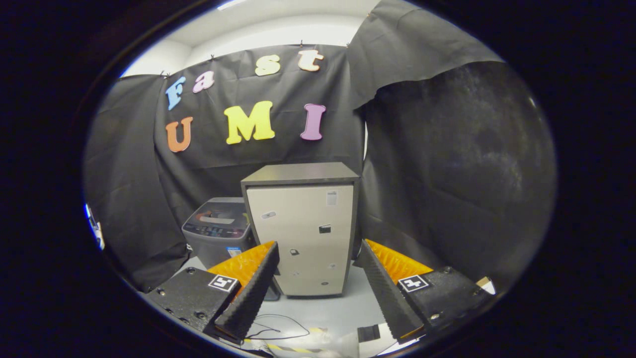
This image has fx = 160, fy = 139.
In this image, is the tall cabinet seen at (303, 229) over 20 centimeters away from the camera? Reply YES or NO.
YES.

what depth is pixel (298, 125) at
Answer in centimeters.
90.1 centimeters.

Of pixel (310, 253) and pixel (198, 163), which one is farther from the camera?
Pixel (198, 163).

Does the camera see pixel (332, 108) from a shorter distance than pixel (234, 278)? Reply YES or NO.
NO.

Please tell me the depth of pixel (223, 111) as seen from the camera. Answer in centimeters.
79.2 centimeters.

